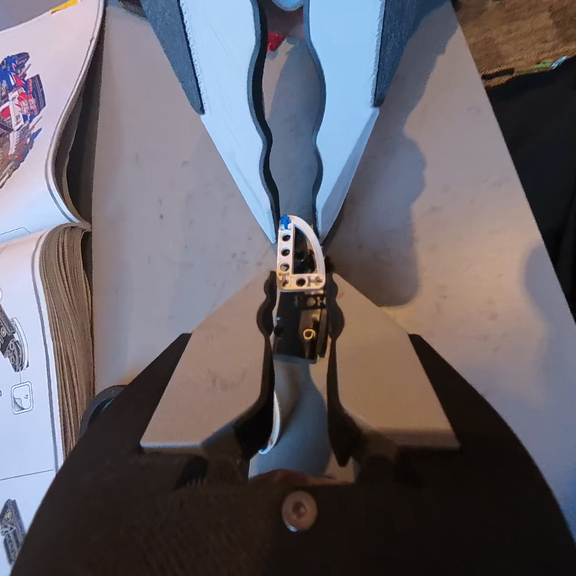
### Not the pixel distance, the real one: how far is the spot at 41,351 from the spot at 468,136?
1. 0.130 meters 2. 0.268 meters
2.

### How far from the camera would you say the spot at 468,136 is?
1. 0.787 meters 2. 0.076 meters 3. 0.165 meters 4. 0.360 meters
3.

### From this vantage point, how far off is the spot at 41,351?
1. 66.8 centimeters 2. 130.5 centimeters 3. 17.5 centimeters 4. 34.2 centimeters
3.

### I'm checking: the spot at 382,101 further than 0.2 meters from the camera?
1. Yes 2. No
2.

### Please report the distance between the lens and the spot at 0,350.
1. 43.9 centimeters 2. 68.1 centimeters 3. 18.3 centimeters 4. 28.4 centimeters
3.

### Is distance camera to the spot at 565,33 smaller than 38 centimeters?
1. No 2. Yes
1.

